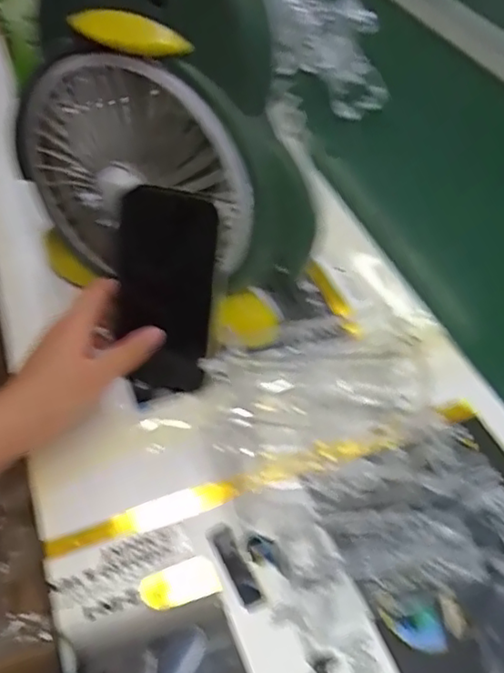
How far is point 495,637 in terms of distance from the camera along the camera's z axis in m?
0.372

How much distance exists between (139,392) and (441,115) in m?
0.591

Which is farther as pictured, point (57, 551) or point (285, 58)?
point (285, 58)

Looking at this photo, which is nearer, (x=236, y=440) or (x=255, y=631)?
(x=255, y=631)

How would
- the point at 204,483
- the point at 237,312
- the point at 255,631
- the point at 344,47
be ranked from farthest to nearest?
1. the point at 344,47
2. the point at 237,312
3. the point at 204,483
4. the point at 255,631

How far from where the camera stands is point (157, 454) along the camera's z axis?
1.440ft

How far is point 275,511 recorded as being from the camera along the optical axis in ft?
1.313

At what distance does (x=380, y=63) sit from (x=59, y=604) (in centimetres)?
70.4

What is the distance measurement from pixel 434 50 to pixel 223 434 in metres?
0.595

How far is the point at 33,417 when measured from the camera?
1.320 feet

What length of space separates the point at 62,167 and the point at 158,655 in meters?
0.333

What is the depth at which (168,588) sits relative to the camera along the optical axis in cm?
38.0

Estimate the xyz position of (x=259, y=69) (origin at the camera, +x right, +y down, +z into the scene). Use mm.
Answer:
(4, -160, 368)

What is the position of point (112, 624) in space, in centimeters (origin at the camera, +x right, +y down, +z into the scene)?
(-8.3, 17.0, 36.5)

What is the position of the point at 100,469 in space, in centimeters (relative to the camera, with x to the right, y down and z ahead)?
(-10.6, 9.3, 42.9)

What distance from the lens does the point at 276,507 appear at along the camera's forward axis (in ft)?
1.314

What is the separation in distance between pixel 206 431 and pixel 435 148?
23.41 inches

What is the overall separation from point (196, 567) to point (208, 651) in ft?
0.159

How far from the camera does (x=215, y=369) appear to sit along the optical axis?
384mm

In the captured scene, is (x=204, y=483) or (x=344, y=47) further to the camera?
(x=344, y=47)

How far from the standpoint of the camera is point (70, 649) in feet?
1.168

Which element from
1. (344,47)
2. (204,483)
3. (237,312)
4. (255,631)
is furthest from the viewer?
(344,47)

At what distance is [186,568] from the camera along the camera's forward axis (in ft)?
1.277
